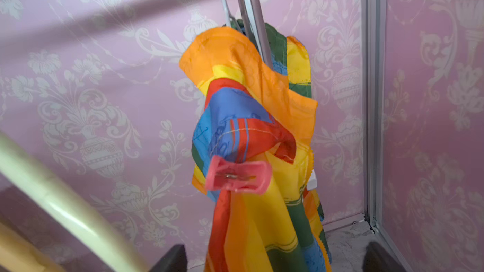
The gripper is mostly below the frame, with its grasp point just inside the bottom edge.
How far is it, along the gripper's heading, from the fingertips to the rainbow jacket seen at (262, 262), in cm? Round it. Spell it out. three centimetres
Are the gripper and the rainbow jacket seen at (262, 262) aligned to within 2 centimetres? no
